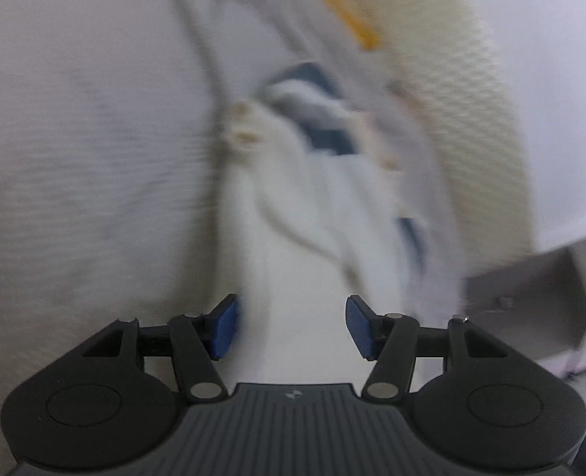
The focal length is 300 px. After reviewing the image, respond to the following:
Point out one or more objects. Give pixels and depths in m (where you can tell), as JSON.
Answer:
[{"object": "grey bedsheet", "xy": [80, 149], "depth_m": 0.139}, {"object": "cream sweater", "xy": [296, 229]}, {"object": "cream quilted headboard", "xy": [480, 113], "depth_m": 0.847}, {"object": "grey cabinet", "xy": [536, 301], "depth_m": 1.258}]

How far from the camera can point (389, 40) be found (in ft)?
2.551

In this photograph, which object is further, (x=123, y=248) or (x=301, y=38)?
(x=301, y=38)

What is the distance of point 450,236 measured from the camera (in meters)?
0.890

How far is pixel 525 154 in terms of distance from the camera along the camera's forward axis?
2.904 feet

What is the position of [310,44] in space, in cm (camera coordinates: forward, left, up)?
(52.3, -3.6, 39.8)

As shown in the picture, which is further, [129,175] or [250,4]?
[250,4]

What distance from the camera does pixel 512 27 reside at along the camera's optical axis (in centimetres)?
63.8

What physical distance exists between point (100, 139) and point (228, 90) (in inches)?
6.57

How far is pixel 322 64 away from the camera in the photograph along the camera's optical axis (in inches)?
21.75

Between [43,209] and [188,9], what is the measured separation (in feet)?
0.913

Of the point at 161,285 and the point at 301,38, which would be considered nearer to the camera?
the point at 161,285

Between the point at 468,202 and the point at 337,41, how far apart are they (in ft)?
2.879

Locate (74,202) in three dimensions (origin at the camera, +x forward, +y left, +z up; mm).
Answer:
(132, 120, 19)

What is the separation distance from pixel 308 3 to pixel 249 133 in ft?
1.470

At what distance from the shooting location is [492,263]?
1258mm

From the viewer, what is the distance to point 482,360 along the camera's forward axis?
0.064 meters

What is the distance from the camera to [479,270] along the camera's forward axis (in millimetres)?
1306
